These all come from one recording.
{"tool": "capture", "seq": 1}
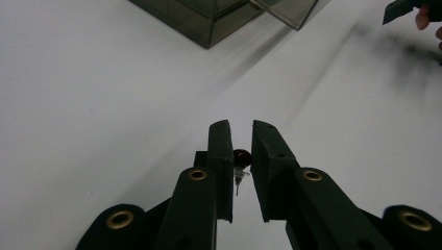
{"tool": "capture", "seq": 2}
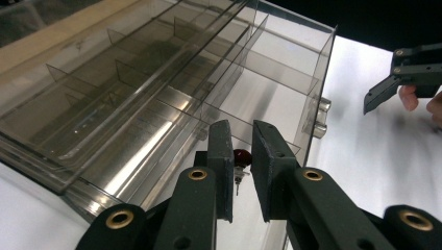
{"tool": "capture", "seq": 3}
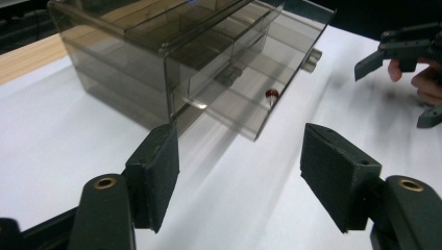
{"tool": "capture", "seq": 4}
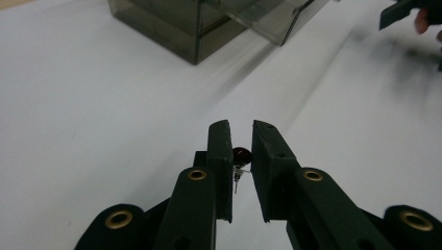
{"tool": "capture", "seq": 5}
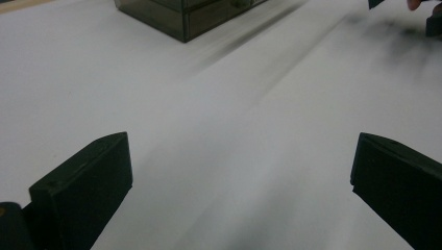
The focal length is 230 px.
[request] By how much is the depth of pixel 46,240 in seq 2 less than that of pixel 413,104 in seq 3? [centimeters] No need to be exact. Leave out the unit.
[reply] 17
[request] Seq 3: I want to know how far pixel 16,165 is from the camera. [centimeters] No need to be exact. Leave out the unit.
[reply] 20
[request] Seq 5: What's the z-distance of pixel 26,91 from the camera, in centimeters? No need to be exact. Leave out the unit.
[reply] 20
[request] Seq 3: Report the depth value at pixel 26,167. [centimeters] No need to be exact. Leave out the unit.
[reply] 20
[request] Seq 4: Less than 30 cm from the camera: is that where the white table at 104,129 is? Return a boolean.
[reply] true
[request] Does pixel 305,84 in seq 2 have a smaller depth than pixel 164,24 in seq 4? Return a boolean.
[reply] true
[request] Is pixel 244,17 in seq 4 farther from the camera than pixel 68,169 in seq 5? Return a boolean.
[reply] true
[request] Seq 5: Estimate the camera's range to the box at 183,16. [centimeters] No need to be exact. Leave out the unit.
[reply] 24
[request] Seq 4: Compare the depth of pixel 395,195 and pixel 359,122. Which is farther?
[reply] pixel 359,122
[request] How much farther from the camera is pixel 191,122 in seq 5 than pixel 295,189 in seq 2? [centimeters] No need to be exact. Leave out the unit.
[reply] 12
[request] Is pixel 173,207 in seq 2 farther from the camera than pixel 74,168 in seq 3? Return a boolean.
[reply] false
